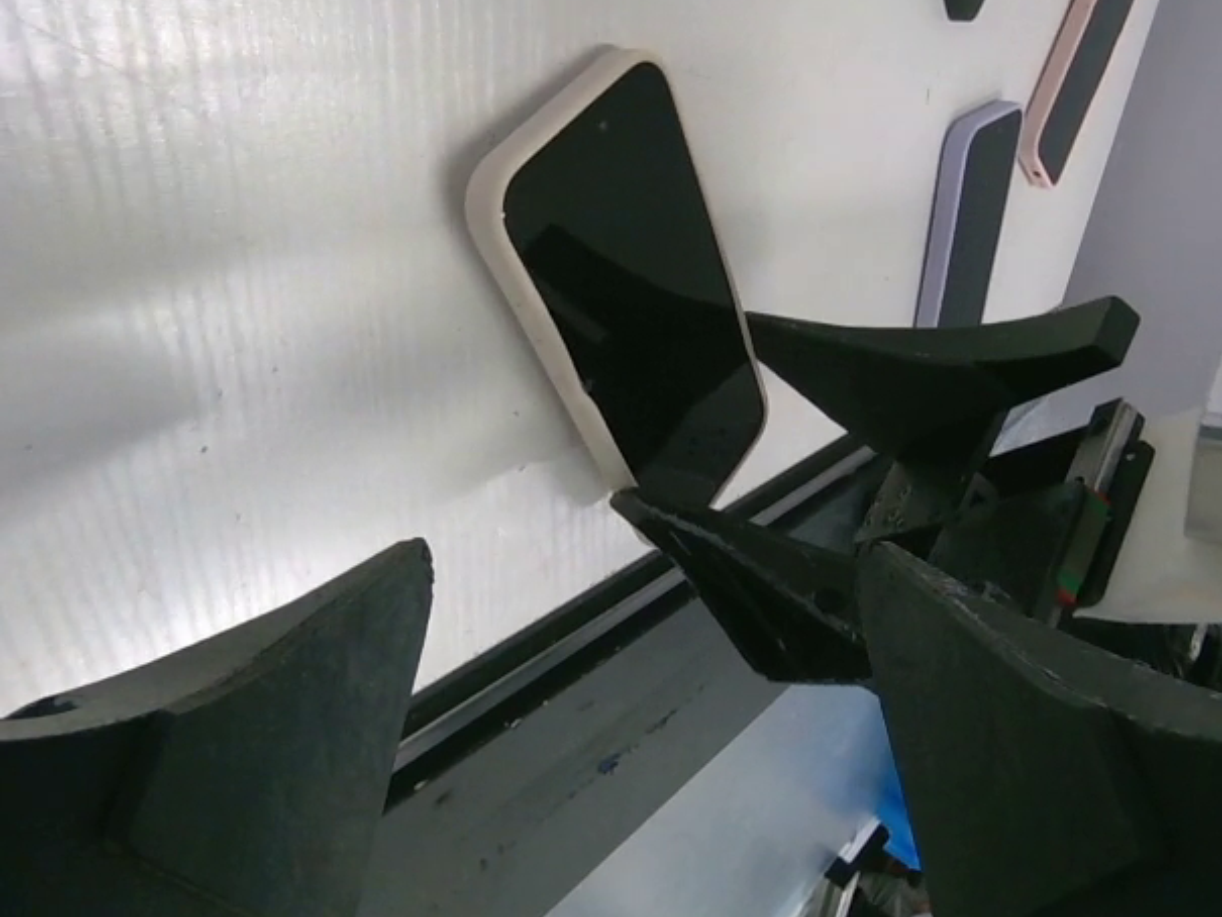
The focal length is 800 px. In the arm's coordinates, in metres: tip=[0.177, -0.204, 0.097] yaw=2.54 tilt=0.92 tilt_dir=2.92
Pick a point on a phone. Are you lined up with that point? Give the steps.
Phone: at (590, 225)
Where the gripper would land, going straight down: (379, 416)
Gap right in the picture: about 0.062 m
Gap up in the picture: about 0.035 m
Picture right, in the arm's axes = (cos(yaw), sin(yaw)) = (cos(2.54), sin(2.54)) = (-0.824, 0.566)
Picture up, in the arm's axes = (-sin(yaw), cos(yaw)) = (-0.566, -0.824)
Move = gap right * picture right + gap up * picture up = 0.062 * (-0.824, 0.566) + 0.035 * (-0.566, -0.824) = (-0.071, 0.006) m
Target = tip + move = (0.177, -0.204) + (-0.071, 0.006) = (0.106, -0.198) m
Distance to move = sqrt((-0.071)^2 + 0.006^2) = 0.071 m
Lined up (within 0.02 m)? 0.071 >= 0.02, so no
